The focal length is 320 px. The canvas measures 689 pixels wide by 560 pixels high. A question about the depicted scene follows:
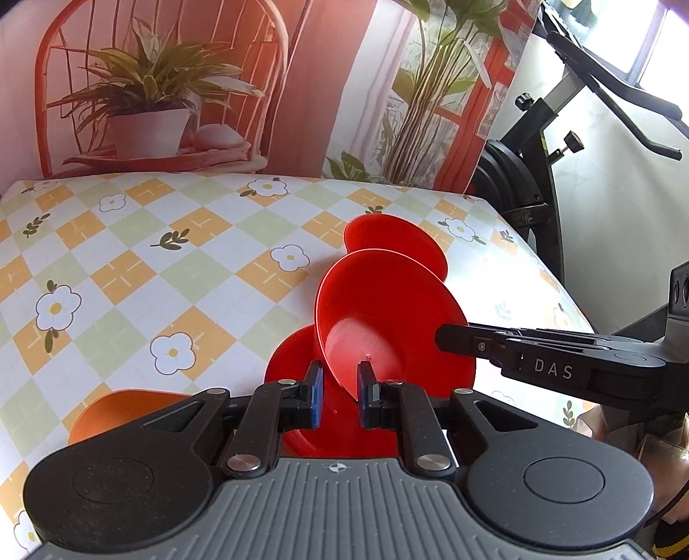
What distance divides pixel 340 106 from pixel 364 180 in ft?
0.599

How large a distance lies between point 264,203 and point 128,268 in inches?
7.70

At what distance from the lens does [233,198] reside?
0.399 m

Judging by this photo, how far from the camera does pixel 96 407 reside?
0.158 meters

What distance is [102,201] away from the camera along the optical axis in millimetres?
331

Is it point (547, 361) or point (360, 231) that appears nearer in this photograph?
point (547, 361)

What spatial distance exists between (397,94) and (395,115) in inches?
1.79

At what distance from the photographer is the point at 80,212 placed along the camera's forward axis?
309 mm

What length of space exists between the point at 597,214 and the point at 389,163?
2.337 feet

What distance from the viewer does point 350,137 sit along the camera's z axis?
1.897ft

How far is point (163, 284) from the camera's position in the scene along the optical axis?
0.286 m

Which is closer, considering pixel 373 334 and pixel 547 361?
pixel 547 361

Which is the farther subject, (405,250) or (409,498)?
(405,250)

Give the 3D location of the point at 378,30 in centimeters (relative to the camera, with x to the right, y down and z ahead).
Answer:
(6.8, -43.4, 40.5)

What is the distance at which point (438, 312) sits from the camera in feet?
0.697

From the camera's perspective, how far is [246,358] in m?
0.264

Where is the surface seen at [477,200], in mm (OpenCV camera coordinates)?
(291, -188, 607)
